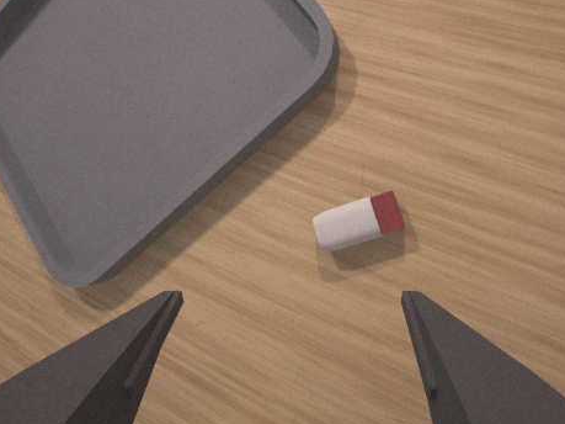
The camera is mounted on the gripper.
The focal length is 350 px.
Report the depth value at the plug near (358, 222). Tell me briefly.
It's roughly 6.8 in from the lens.
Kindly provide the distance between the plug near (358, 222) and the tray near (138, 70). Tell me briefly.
~6.9 in
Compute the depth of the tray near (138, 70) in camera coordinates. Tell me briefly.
Somewhere near 9.3 in.
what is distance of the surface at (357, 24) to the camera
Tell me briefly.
7.2 in, roughly.
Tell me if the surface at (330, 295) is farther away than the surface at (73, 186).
No.
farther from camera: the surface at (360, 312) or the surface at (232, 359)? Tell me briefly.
My answer is the surface at (232, 359).
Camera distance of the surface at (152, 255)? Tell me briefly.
9.3 in from the camera.
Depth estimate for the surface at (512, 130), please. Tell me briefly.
I'd estimate 6.2 in.
